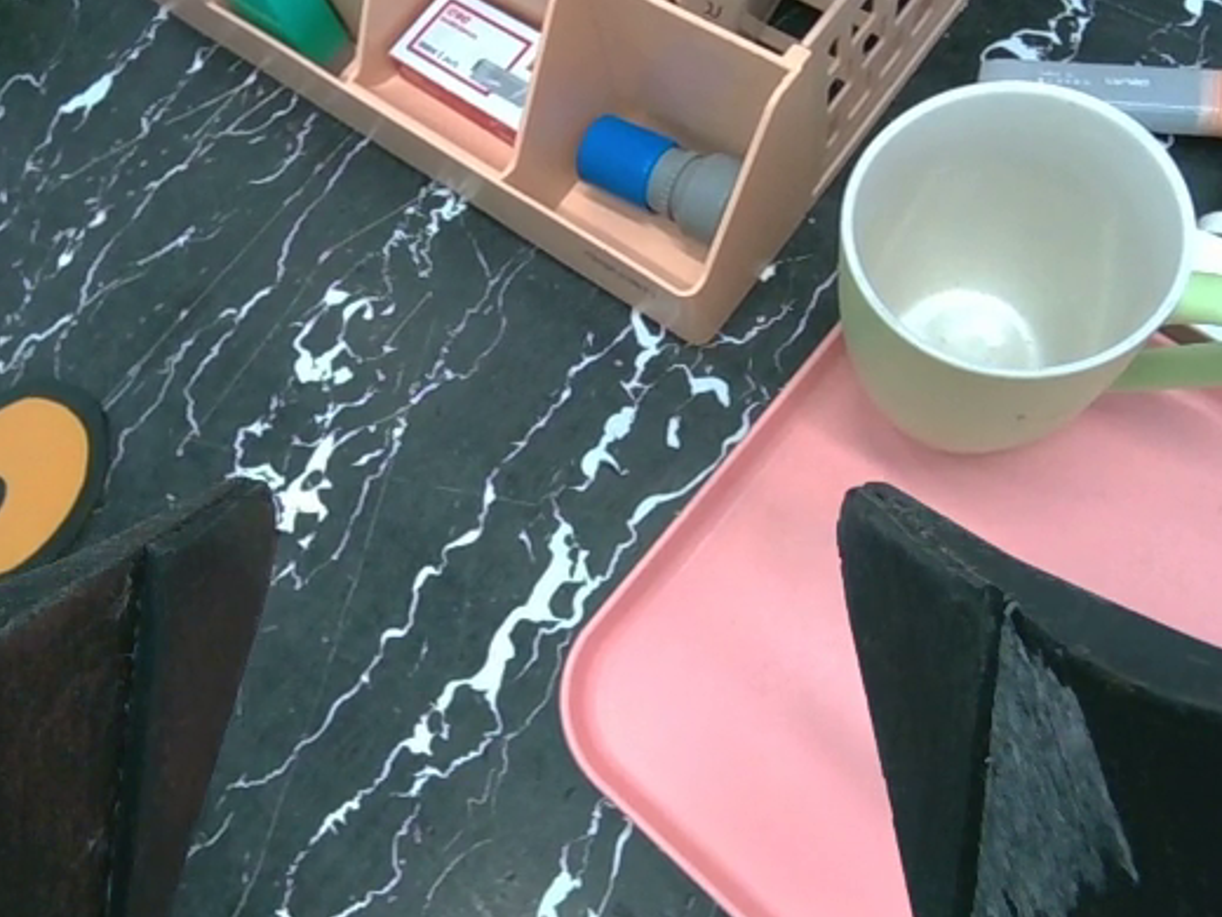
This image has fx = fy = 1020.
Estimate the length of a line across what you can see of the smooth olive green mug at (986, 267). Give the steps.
True size ≈ 8.4 cm
Endpoints: (841, 307), (1192, 211)
Size in the image = √((1192 − 841)² + (307 − 211)²) = 364 px
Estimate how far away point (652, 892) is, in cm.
30.6
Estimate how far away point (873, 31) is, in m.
0.34
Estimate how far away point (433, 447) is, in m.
0.37
